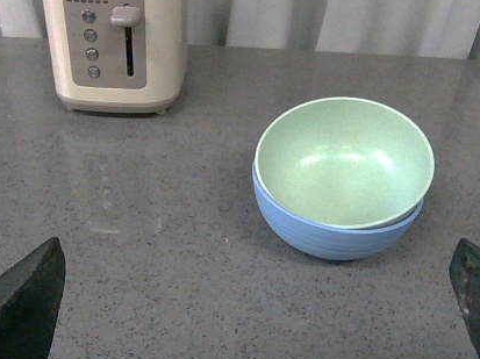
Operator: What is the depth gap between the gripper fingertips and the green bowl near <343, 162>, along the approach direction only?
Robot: 281mm
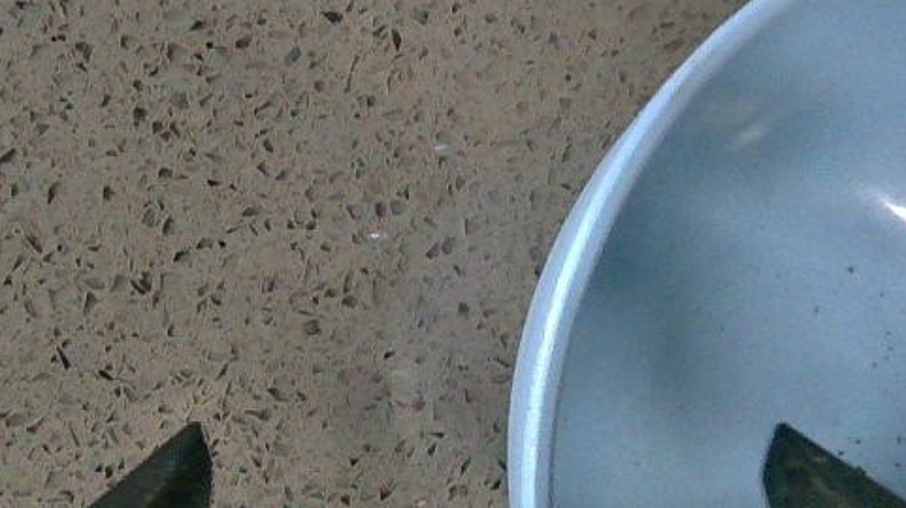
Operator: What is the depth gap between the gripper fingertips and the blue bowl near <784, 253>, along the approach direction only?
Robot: 44mm
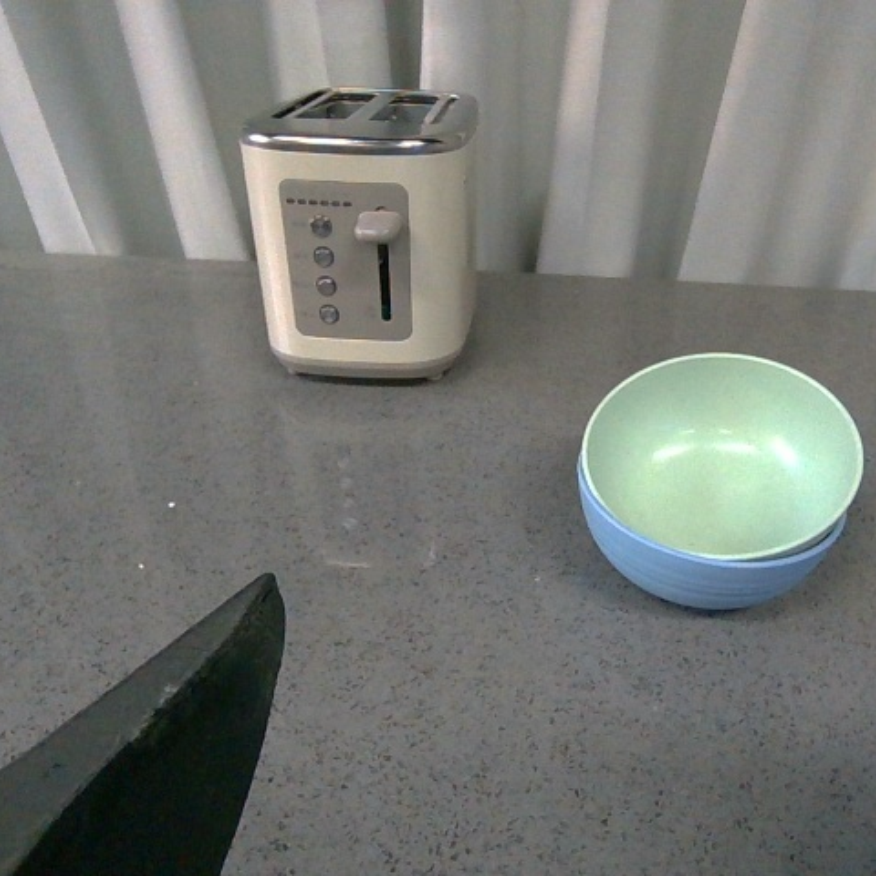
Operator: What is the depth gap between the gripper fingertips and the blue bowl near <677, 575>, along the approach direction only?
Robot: 182mm
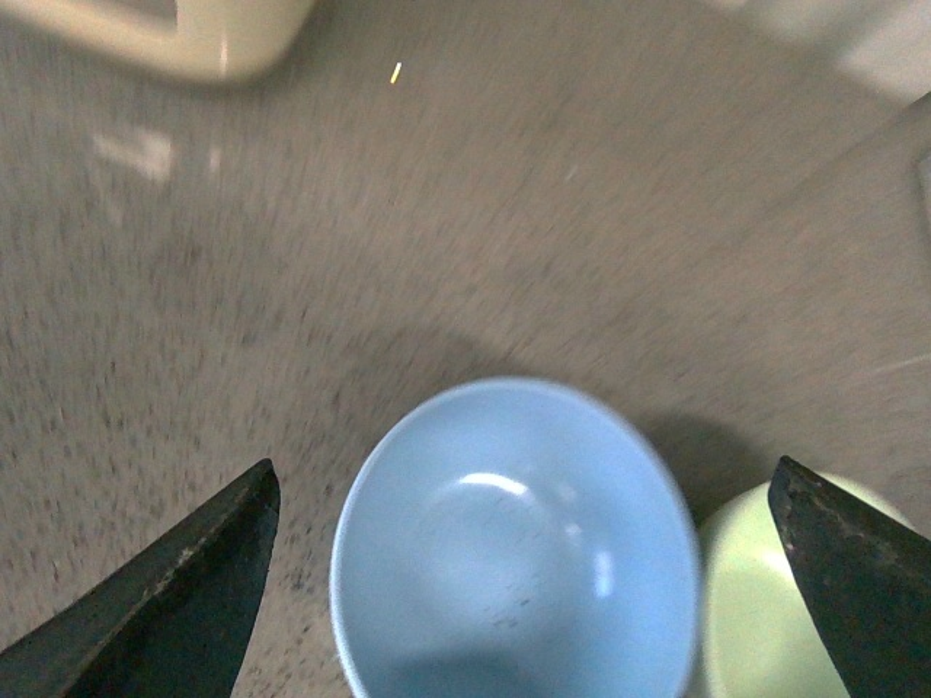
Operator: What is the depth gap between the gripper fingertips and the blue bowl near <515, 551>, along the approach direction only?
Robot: 88mm
